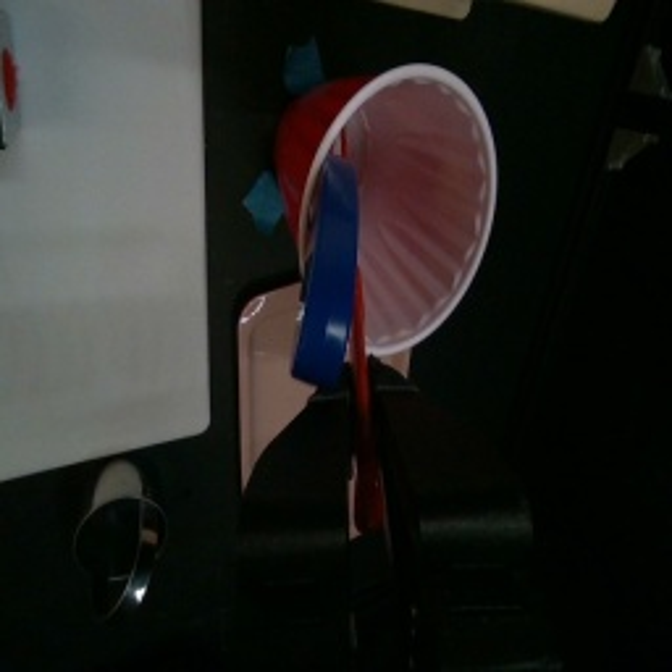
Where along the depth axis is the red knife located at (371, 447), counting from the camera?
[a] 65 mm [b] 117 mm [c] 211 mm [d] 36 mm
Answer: b
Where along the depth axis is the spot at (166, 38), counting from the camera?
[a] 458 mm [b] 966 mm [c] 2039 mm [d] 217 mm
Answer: d
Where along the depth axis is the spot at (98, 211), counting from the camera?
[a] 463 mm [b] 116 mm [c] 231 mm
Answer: c
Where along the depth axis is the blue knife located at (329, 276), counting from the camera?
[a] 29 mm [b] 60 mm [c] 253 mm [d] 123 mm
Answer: d
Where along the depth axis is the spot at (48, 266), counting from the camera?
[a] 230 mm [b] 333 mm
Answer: a
